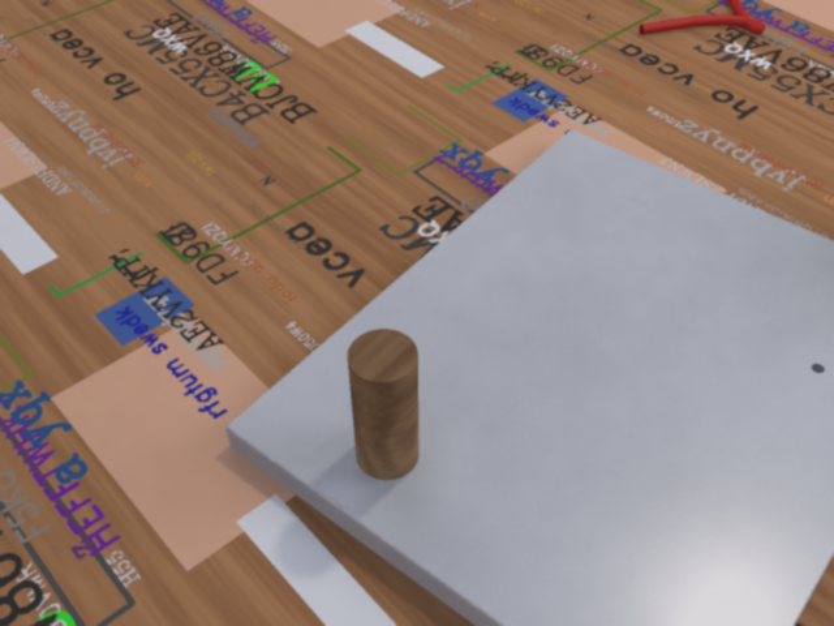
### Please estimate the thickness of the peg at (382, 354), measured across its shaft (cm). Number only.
2.1

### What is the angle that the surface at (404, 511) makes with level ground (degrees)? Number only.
0

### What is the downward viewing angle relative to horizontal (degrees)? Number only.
46

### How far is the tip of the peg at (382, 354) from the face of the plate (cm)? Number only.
4.9

